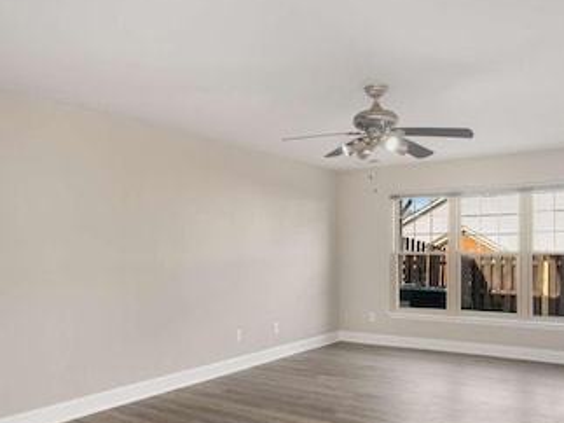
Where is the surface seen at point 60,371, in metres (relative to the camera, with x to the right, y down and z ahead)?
(-1.70, 1.23, 4.06)

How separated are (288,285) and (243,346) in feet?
3.59

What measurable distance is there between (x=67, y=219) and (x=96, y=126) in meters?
0.81

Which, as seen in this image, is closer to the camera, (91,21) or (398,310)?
(91,21)

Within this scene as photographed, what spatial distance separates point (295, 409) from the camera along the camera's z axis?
4.27 m

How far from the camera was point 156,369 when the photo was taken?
4806mm

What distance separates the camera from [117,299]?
14.9 feet

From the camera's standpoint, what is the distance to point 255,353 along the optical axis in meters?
5.99

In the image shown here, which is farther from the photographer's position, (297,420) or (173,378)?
(173,378)

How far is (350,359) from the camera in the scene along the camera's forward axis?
20.4 feet

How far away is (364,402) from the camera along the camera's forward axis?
4434mm

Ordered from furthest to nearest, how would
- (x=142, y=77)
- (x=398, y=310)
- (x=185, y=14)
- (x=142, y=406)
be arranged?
(x=398, y=310), (x=142, y=406), (x=142, y=77), (x=185, y=14)

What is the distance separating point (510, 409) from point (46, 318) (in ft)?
12.1

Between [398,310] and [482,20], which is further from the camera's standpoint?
[398,310]

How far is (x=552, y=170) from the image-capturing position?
20.2 ft

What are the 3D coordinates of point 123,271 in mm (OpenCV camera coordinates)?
(-1356, 524, 4592)

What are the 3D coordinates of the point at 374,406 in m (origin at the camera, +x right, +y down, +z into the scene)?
(0.76, 1.60, 4.33)

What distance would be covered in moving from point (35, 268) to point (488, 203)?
17.0ft

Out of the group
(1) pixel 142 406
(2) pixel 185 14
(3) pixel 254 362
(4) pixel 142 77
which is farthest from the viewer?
(3) pixel 254 362

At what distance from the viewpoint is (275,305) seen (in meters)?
6.35

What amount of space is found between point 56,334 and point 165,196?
158 centimetres

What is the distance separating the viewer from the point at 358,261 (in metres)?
7.51

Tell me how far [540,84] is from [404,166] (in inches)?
131
